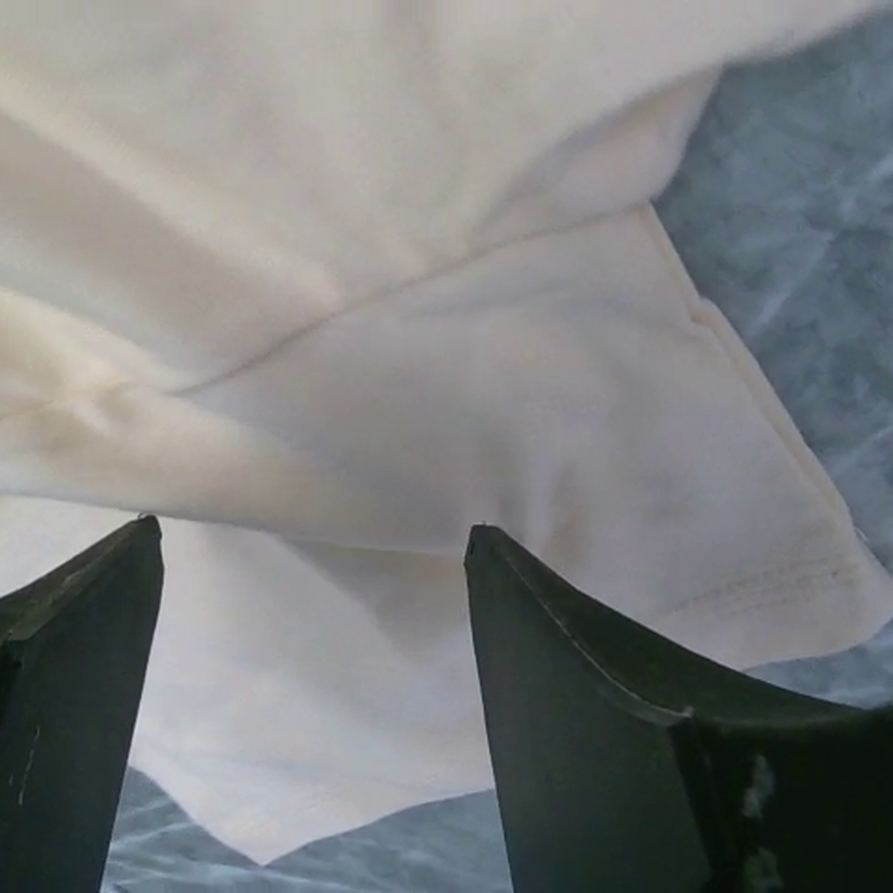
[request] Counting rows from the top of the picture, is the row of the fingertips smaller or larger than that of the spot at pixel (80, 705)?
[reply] smaller
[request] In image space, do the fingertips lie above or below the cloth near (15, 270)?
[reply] below
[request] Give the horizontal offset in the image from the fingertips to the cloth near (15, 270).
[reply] 5.0 centimetres left
